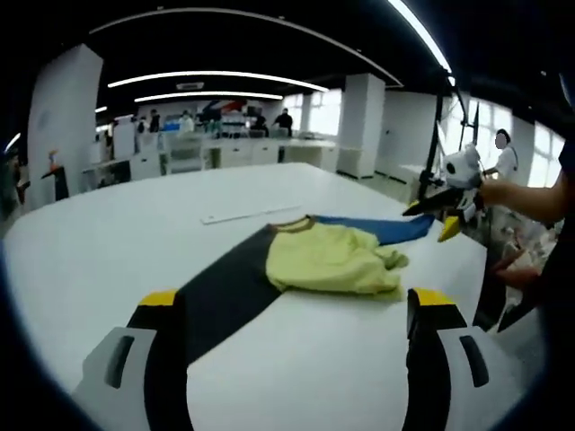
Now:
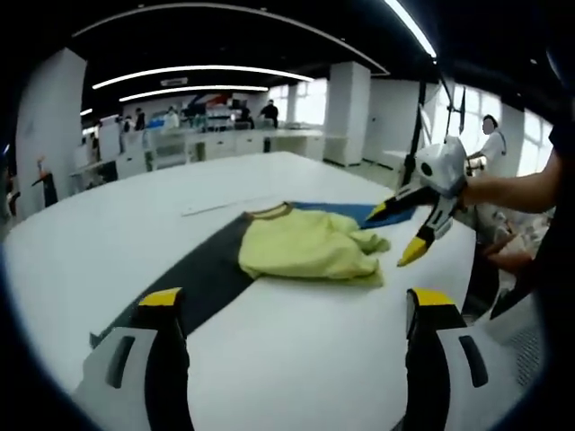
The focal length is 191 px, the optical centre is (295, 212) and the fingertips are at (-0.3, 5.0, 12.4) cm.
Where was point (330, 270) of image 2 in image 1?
[357, 285]
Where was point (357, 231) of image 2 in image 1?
[378, 247]
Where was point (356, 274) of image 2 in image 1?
[380, 289]
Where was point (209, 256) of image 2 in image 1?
[236, 267]
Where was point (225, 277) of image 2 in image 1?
[252, 288]
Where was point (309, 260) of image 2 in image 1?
[336, 275]
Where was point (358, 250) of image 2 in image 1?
[381, 265]
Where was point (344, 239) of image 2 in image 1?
[368, 255]
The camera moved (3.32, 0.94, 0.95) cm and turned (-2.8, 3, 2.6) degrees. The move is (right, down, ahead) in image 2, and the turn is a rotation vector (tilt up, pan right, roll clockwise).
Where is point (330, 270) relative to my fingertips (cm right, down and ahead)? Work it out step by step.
Same point in image 1: (357, 285)
Lens distortion: too large to triangulate
Estimated depth ≈ 26.7 cm
Right of the camera ≈ 5.1 cm
Down from the camera ≈ 8.5 cm
From the fingertips = (right, down, depth) - fingertips = (5.1, 8.5, 26.7) - (-0.3, 5.0, 12.4) = (5.4, 3.5, 14.3) cm
Would the fingertips close on that exact spot? no
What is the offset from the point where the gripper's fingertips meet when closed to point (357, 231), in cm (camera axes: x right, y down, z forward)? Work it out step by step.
Same point in image 1: (378, 247)
Lens distortion: too large to triangulate
Estimated depth ≈ 36.1 cm
Right of the camera ≈ 12.2 cm
Down from the camera ≈ 3.7 cm
From the fingertips = (right, down, depth) - fingertips = (12.2, 3.7, 36.1) - (-0.3, 5.0, 12.4) = (12.5, -1.3, 23.7) cm
Would the fingertips close on that exact spot? no
